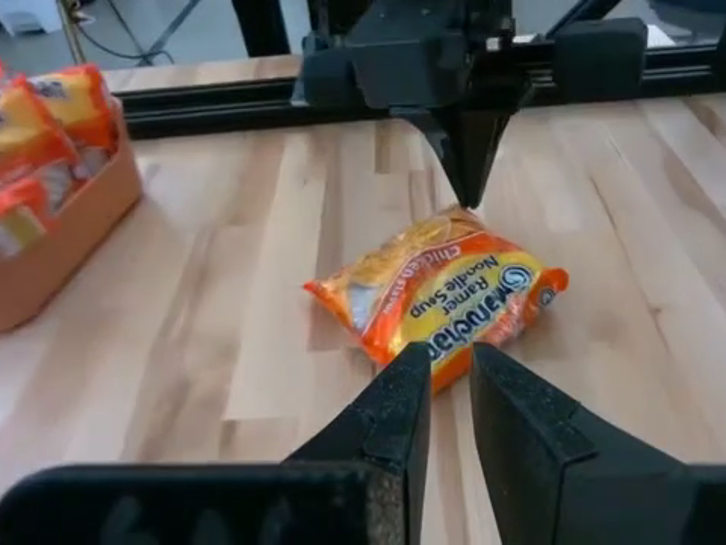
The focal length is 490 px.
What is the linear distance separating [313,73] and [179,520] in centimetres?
28.7

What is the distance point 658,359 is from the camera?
271mm

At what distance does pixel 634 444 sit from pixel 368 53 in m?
0.189

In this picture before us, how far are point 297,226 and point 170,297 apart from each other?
10.6 centimetres

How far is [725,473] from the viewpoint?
33mm

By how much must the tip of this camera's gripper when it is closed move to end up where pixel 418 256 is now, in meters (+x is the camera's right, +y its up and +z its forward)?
(0.012, 0.029, 0.169)

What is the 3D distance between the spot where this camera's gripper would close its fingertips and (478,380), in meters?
0.016

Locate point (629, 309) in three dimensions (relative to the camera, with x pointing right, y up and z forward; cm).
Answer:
(17.0, -2.4, 29.8)

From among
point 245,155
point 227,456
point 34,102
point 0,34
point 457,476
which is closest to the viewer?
point 457,476

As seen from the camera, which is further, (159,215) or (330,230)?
(159,215)

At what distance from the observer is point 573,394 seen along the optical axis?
0.866ft

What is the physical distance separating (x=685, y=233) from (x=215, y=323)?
1.110 ft

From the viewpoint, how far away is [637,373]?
0.267 metres

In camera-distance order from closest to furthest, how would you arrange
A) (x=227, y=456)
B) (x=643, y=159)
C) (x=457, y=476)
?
1. (x=457, y=476)
2. (x=227, y=456)
3. (x=643, y=159)

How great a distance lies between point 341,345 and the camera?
308 mm

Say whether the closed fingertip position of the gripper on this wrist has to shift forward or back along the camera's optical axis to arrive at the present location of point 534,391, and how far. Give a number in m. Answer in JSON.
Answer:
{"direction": "back", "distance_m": 0.031}

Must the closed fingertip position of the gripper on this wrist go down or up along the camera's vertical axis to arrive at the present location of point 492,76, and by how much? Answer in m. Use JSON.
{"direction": "up", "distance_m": 0.125}

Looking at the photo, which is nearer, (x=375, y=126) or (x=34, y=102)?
(x=34, y=102)

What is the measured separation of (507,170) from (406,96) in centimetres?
22.5

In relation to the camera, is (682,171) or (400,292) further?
(682,171)

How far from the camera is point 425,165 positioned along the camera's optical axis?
43.1 cm

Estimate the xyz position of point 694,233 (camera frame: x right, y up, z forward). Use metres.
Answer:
(0.242, 0.028, 0.335)

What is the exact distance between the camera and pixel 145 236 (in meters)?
0.406

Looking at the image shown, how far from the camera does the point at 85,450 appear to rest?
282 mm

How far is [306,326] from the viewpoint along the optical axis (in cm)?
32.3

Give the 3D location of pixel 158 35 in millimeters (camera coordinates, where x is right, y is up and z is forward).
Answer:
(-1250, 1453, 3115)

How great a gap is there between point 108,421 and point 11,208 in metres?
0.142
